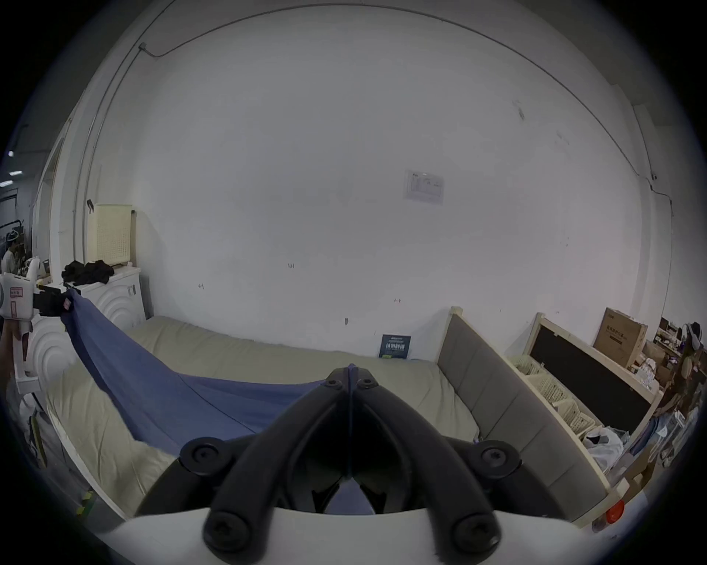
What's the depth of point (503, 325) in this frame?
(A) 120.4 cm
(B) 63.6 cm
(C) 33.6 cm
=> (A) 120.4 cm
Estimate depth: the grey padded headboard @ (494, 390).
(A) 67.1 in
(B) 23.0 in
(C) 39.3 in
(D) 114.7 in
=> (B) 23.0 in
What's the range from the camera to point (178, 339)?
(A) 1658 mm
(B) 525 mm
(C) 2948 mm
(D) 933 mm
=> (D) 933 mm
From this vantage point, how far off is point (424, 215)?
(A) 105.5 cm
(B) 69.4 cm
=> (A) 105.5 cm
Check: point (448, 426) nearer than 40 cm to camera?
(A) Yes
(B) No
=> (B) No
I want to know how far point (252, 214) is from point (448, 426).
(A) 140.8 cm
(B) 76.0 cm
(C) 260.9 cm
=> (A) 140.8 cm
